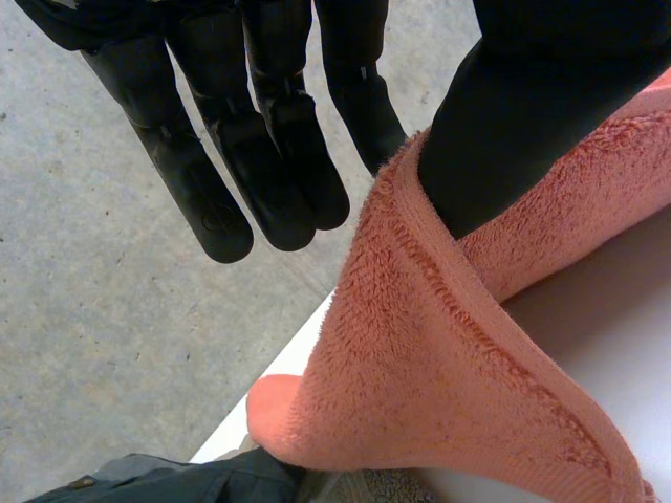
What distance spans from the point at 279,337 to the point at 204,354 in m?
0.112

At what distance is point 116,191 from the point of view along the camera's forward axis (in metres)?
0.569

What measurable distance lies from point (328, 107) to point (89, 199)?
400 millimetres

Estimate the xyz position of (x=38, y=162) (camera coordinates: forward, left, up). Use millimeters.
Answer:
(536, 392, 121)

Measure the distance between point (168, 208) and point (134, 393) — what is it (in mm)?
261

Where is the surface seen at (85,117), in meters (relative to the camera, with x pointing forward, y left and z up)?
(0.563, 0.346, 0.190)

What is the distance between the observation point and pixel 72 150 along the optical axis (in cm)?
55.3

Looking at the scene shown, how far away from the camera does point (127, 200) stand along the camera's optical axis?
22.57 inches

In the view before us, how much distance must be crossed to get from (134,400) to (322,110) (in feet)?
1.749

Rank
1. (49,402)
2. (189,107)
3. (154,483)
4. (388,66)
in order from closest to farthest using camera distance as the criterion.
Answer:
(154,483) < (49,402) < (189,107) < (388,66)

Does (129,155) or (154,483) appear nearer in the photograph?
(154,483)

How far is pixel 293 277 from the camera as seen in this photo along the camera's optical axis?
25.86 inches

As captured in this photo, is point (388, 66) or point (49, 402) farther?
point (388, 66)

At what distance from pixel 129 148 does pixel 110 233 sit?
0.408ft

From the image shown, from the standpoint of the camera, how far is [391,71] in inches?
30.30

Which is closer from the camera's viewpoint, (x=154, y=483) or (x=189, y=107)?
(x=154, y=483)

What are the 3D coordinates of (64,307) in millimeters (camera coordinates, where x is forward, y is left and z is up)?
(531, 354, -68)

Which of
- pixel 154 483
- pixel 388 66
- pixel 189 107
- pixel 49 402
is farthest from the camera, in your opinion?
pixel 388 66

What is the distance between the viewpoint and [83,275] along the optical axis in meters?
0.543

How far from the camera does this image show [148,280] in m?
0.574

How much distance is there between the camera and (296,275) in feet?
2.161

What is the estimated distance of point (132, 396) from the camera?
0.552m

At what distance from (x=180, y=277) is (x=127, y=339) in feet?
0.354
